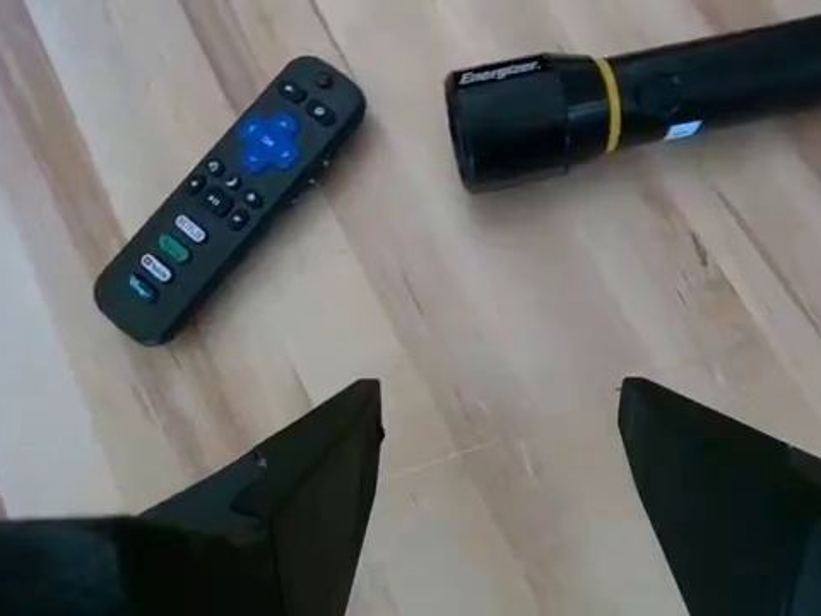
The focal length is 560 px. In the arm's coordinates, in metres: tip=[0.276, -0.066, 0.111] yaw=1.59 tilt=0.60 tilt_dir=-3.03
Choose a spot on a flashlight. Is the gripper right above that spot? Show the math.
Flashlight: pixel (715, 86)
Spot straight below the gripper: (501, 426)
Gap right in the picture ≈ 0.084 m
Gap up in the picture ≈ 0.124 m
Picture right, in the arm's axes = (cos(yaw), sin(yaw)) = (cos(1.59), sin(1.59)) = (-0.019, 1.000)
Picture up, in the arm's axes = (-sin(yaw), cos(yaw)) = (-1.000, -0.019)
Move = gap right × picture right + gap up × picture up = 0.084 × (-0.019, 1.000) + 0.124 × (-1.000, -0.019) = (-0.126, 0.082) m
Target = tip + move = (0.276, -0.066) + (-0.126, 0.082) = (0.150, 0.016) m
Length of the move = √((-0.126)² + 0.082²) = 0.150 m
Lined up (within 0.02 m)? 0.150 ≥ 0.02, so no
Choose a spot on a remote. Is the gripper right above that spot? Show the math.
Remote: pixel (226, 180)
Spot straight below the gripper: (501, 426)
Gap right in the picture ≈ -0.109 m
Gap up in the picture ≈ 0.097 m
Picture right, in the arm's axes = (cos(yaw), sin(yaw)) = (cos(1.59), sin(1.59)) = (-0.019, 1.000)
Picture up, in the arm's axes = (-sin(yaw), cos(yaw)) = (-1.000, -0.019)
Move = gap right × picture right + gap up × picture up = -0.109 × (-0.019, 1.000) + 0.097 × (-1.000, -0.019) = (-0.095, -0.111) m
Target = tip + move = (0.276, -0.066) + (-0.095, -0.111) = (0.181, -0.177) m
Length of the move = √((-0.095)² + (-0.111)²) = 0.146 m
Lined up (within 0.02 m)? 0.146 ≥ 0.02, so no
